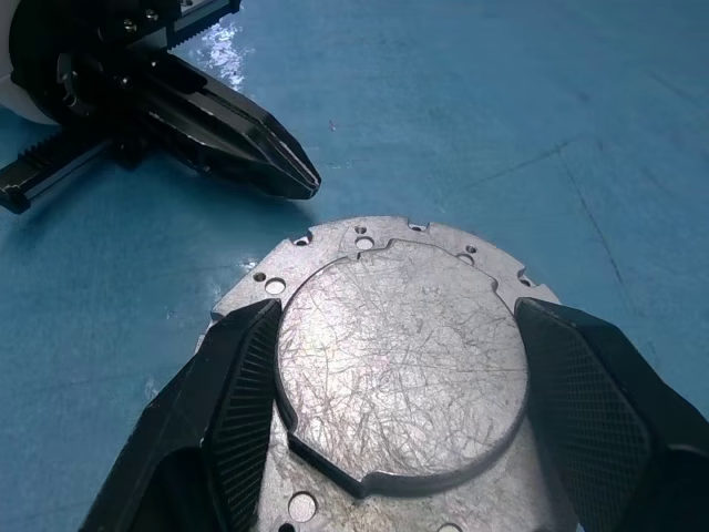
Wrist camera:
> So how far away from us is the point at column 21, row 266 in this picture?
Looks like 14.6 centimeters.
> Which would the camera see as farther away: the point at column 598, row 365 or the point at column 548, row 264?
The point at column 548, row 264 lies farther out.
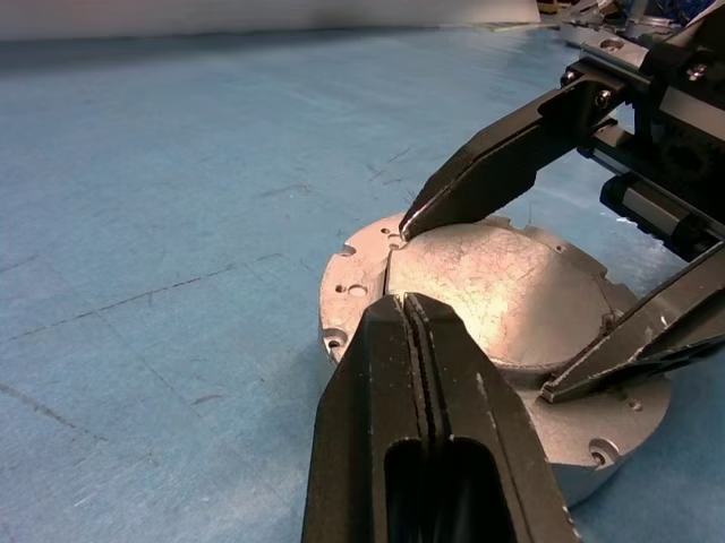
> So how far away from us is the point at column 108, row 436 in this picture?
Looks like 12.2 centimeters.
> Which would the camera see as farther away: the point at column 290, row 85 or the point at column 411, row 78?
The point at column 411, row 78 lies farther out.
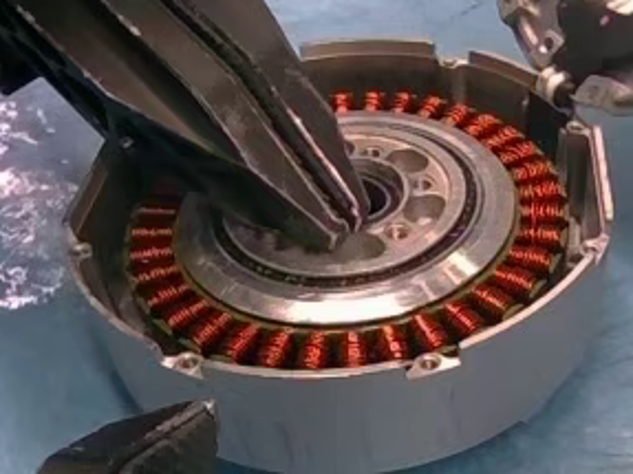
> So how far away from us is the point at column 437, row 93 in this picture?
Looks like 18.7 centimeters.
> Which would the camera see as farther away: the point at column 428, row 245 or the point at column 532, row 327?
The point at column 428, row 245 lies farther out.
